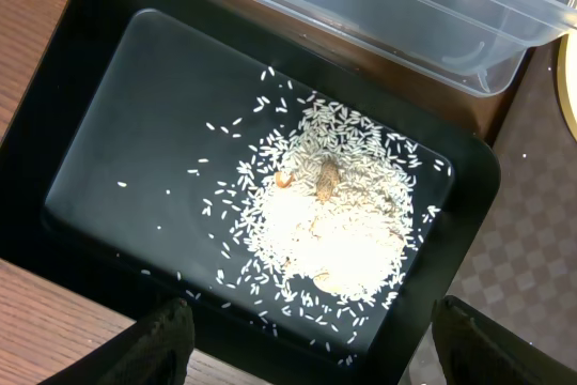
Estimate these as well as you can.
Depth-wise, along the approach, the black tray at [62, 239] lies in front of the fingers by 12.7 centimetres.
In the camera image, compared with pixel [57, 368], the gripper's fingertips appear higher.
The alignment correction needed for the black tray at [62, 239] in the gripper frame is 17.0 centimetres left and 6.0 centimetres down.
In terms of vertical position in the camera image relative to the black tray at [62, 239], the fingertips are further down.
